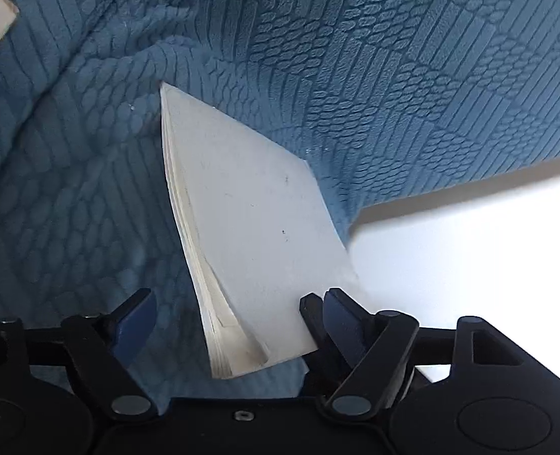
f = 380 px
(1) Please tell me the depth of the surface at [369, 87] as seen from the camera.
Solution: 29.5cm.
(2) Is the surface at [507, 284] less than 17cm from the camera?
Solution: No.
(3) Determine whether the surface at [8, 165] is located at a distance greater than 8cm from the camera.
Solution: Yes.
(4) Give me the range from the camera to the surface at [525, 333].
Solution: 38.7cm.
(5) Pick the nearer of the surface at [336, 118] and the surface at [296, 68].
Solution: The surface at [296, 68].
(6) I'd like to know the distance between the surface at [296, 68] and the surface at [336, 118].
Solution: 6.8cm.
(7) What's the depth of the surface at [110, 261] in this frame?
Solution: 17.2cm.
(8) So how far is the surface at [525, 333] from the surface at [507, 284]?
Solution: 6.9cm.
